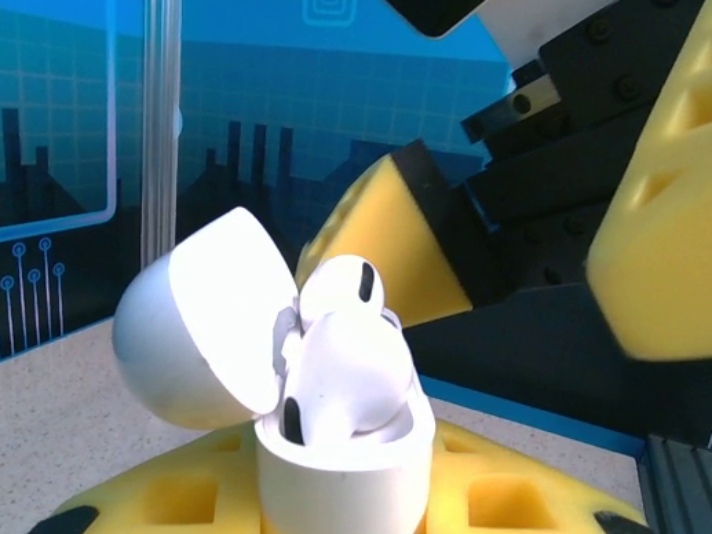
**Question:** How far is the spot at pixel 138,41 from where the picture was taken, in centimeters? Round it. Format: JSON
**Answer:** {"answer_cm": 75}

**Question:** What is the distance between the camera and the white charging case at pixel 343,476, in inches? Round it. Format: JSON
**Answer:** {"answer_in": 2}

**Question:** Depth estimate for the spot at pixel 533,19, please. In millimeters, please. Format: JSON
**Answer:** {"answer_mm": 143}

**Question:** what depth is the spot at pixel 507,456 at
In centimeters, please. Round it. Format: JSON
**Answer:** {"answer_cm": 7}

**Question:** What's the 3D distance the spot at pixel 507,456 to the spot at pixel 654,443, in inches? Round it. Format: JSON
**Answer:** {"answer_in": 26}

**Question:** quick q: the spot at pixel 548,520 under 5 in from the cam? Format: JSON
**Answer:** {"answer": true}

